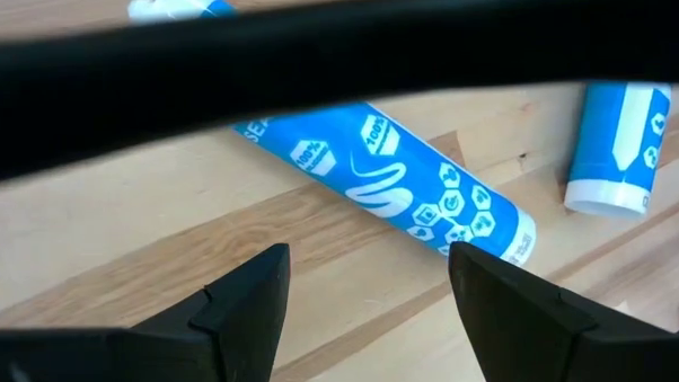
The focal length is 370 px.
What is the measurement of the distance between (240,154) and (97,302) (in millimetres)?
101

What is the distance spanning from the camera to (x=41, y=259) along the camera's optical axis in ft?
0.551

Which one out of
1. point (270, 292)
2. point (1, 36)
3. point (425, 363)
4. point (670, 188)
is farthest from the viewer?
point (670, 188)

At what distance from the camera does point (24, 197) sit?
0.166m

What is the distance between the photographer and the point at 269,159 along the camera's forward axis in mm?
204

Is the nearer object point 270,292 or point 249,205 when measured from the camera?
point 270,292

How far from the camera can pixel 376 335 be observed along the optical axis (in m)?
0.227

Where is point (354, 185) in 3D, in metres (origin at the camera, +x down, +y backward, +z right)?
(-0.003, -0.179, 0.007)

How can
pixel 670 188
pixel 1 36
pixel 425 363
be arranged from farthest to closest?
1. pixel 670 188
2. pixel 425 363
3. pixel 1 36

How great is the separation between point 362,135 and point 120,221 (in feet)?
0.413

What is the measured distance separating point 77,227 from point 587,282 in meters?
0.351

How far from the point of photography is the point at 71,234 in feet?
0.564

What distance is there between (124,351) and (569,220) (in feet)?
1.040

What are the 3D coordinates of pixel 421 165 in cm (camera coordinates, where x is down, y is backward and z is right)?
(-1.3, -18.0, 4.0)

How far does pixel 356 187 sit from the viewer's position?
0.179 meters

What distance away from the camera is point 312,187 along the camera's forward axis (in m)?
0.212

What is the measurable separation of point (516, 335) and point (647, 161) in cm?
24.2

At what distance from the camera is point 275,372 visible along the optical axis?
206mm

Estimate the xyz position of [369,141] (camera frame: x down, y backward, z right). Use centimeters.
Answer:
(-2.3, -17.1, 1.4)

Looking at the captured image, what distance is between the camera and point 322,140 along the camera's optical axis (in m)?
0.167

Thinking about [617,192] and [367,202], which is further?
[617,192]

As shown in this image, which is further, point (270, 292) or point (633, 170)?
point (633, 170)

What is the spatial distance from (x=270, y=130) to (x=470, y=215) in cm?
11.0
